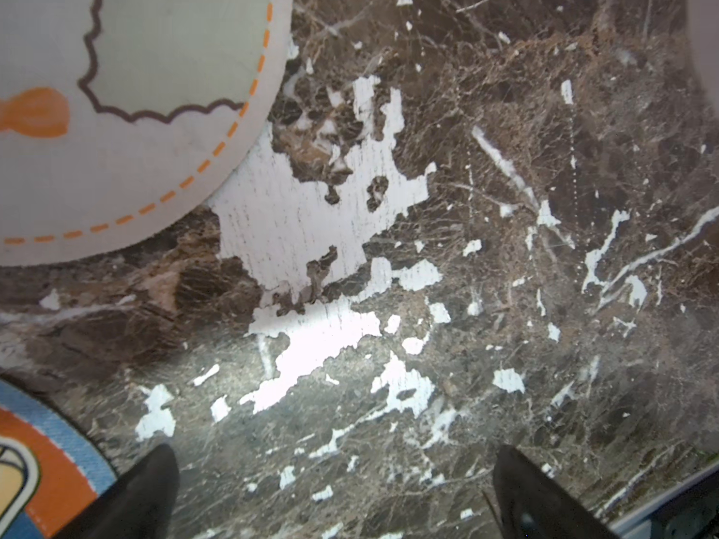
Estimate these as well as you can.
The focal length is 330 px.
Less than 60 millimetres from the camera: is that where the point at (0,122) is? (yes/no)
no
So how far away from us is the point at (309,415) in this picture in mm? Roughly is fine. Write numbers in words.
one hundred forty-eight millimetres
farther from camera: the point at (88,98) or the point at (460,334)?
the point at (460,334)
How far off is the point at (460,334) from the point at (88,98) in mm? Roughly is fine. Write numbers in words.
one hundred seventy-eight millimetres
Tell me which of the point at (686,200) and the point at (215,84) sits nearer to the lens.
the point at (215,84)
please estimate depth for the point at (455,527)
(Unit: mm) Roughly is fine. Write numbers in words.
two hundred two millimetres
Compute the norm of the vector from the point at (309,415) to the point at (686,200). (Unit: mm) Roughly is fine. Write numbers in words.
two hundred sixty-four millimetres
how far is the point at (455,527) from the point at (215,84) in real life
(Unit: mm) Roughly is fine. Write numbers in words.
two hundred fifty-two millimetres
